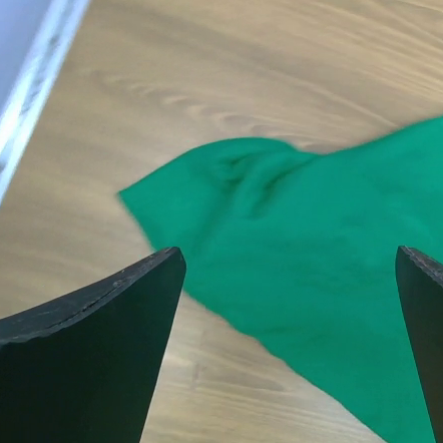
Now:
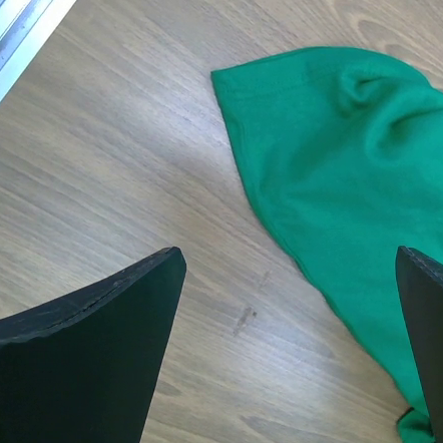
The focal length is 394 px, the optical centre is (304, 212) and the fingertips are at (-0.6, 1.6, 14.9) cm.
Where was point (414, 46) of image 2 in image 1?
[273, 121]
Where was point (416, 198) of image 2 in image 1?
[305, 243]
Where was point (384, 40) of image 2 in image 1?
[246, 125]
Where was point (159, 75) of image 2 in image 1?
[82, 207]
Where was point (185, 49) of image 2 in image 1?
[97, 182]
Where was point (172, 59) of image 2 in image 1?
[88, 193]
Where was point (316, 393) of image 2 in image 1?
[281, 426]
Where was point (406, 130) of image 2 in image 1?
[277, 189]
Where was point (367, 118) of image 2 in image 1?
[240, 190]
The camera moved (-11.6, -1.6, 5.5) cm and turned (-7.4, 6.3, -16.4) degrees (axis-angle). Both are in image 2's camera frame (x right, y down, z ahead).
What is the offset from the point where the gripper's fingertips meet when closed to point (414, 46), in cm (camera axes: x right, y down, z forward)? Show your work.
In image 1: (273, 121)
Lens distortion: small
Without the rotation = (273, 121) rotated by (7.4, -6.3, 16.4) degrees = (263, 53)
Parallax in x = 263 - 414 = -151 px
Pixels from centre = 263 - 304 = -41 px
Depth = (focal length * move right - pixels from centre * move ahead) / parallax = (394 * (-11.6) - (-41) * 5.5) / (-151) = (-4570.4 - (-225.5)) / (-151) = -4344.9 / (-151) = 28.8 cm
Right of the camera = (x - centre x) * depth / focal length = (414 - 304) * 28.8 / 394 = 8.0 cm
Down from the camera = (y - centre y) * depth / focal length = (46 - 212) * 28.8 / 394 = -12.1 cm
Offset = (right, down, depth) - fingertips = (8.0, -12.1, 28.8) - (-0.6, 1.6, 14.9) = (8.6, -13.7, 13.9) cm
Would the fingertips close on that exact spot? no
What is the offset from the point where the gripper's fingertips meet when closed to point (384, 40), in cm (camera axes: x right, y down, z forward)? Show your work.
In image 1: (246, 125)
Lens distortion: small
Without the rotation = (246, 125) rotated by (7.4, -6.3, 16.4) degrees = (234, 48)
Parallax in x = 234 - 384 = -150 px
Pixels from centre = 234 - 304 = -70 px
Depth = (focal length * move right - pixels from centre * move ahead) / parallax = (394 * (-11.6) - (-70) * 5.5) / (-150) = (-4570.4 - (-385)) / (-150) = -4185.4 / (-150) = 27.9 cm
Right of the camera = (x - centre x) * depth / focal length = (384 - 304) * 27.9 / 394 = 5.7 cm
Down from the camera = (y - centre y) * depth / focal length = (40 - 212) * 27.9 / 394 = -12.2 cm
Offset = (right, down, depth) - fingertips = (5.7, -12.2, 27.9) - (-0.6, 1.6, 14.9) = (6.3, -13.8, 13.0) cm
Would the fingertips close on that exact spot? no
